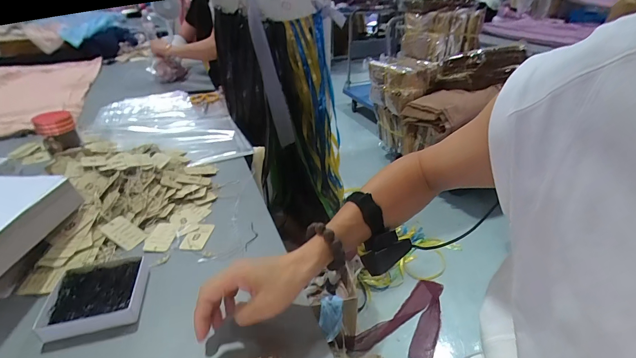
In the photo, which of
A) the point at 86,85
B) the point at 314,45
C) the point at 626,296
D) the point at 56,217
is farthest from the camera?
the point at 86,85

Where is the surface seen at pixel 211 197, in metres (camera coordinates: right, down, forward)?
(-0.209, 0.036, 0.639)

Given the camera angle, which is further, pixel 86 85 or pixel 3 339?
pixel 86 85

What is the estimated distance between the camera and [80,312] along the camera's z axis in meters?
0.414

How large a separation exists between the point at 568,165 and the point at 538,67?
0.085 metres

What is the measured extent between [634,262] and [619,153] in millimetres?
66

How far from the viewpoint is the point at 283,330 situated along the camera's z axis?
39.8cm

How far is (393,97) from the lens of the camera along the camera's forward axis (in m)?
1.855

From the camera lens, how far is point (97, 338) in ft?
1.293

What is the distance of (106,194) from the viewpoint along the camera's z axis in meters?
0.575

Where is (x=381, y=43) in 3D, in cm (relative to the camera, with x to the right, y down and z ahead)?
(49.6, -105.3, 253.5)

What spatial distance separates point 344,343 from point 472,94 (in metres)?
1.294

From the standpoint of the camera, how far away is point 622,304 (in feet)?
0.680

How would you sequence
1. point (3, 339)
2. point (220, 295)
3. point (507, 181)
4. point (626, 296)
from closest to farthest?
point (626, 296) → point (507, 181) → point (220, 295) → point (3, 339)

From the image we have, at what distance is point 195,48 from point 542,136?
134.8 centimetres

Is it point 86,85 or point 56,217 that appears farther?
point 86,85

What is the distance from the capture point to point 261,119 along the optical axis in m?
1.050

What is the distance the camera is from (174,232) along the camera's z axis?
550 millimetres

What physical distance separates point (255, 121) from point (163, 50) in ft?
2.170

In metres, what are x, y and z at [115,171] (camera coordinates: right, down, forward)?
(-0.377, -0.013, 0.605)

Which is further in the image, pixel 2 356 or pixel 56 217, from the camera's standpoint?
pixel 56 217

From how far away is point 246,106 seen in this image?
1.005m

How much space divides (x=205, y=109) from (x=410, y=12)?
1.519 m
